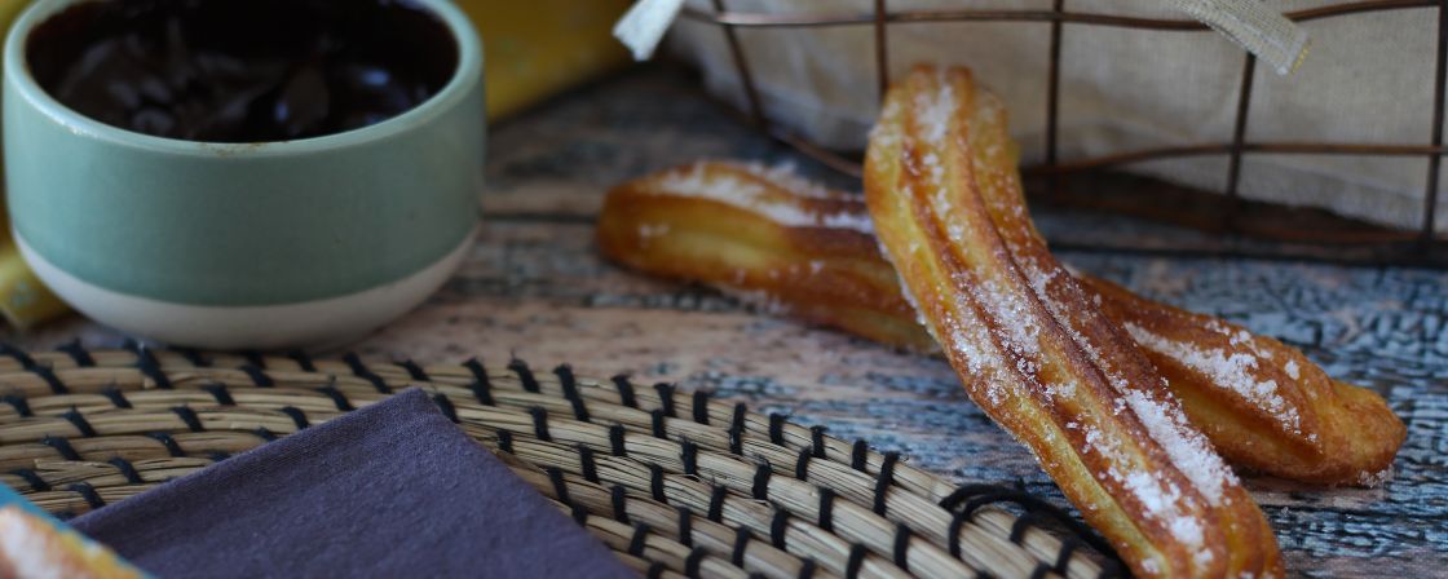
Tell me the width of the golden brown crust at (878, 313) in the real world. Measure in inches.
approximately 1.0in
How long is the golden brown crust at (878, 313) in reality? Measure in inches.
approximately 4.9in
